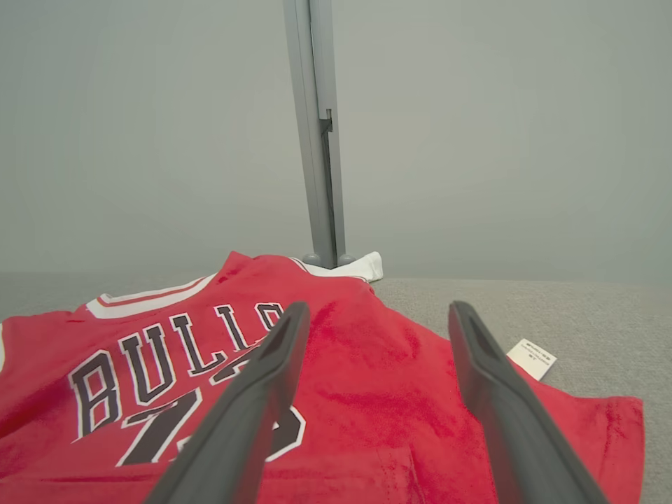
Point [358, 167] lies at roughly 23.9 inches from the camera.
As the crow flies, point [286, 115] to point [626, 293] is 20.9 inches.
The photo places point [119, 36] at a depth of 23.3 inches.
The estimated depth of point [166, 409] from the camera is 7.5 inches.
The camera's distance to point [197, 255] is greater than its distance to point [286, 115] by 5.9 inches.
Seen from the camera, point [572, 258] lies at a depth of 23.1 inches.
